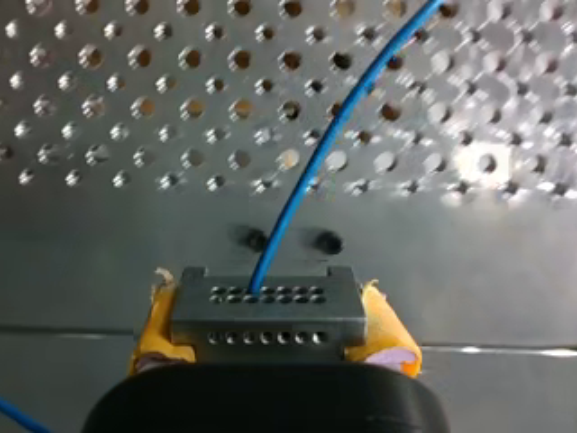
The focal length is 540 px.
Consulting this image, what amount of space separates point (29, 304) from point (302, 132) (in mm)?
141

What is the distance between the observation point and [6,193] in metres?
0.23

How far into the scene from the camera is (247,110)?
0.22 metres

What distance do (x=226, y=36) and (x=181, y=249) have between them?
89mm

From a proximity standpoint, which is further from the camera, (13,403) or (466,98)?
(13,403)

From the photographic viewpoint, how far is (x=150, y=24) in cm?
21.5

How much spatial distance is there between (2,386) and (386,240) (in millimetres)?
186

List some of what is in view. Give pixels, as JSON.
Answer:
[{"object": "grey connector", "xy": [267, 313]}]

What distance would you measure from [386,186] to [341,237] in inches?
1.10

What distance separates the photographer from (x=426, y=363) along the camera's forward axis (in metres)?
0.24

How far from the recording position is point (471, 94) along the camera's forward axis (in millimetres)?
222

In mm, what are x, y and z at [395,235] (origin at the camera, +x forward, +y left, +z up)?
(231, -45, -8)

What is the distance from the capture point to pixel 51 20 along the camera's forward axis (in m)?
0.21

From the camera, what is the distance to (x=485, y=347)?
9.48 inches

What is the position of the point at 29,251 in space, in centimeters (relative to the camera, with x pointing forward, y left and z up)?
(23.0, 11.2, -1.5)

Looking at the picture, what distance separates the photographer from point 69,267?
0.23m

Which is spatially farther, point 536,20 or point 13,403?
point 13,403
